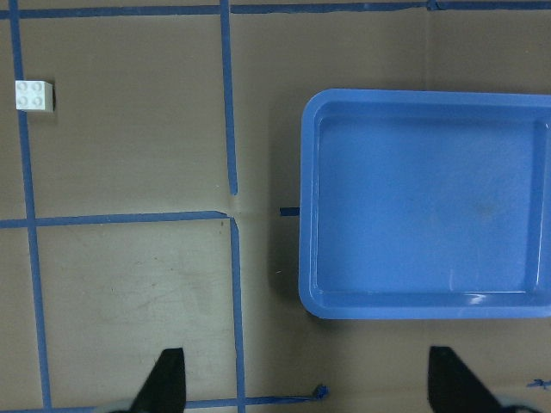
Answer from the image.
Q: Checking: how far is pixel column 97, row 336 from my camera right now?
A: 490 mm, roughly.
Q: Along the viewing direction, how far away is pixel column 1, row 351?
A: Depth: 486 mm.
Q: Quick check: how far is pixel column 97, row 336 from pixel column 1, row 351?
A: About 119 mm, straight-line.
